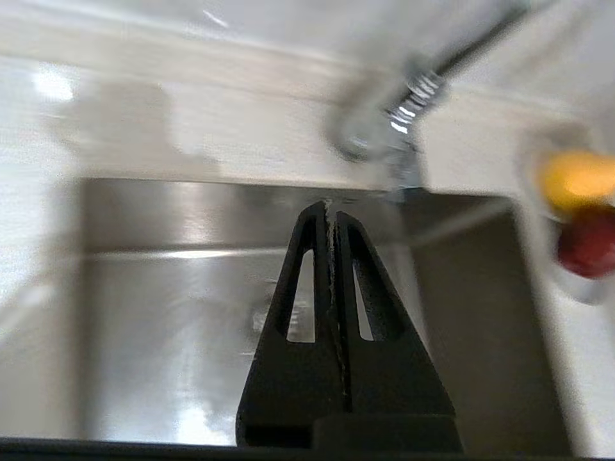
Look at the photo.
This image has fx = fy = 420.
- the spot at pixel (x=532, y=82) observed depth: 48.0 cm
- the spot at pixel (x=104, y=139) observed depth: 31.8 cm
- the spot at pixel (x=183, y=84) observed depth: 36.7 cm
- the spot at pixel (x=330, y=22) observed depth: 34.3 cm
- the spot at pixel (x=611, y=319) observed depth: 55.0 cm
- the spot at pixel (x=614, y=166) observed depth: 53.0 cm
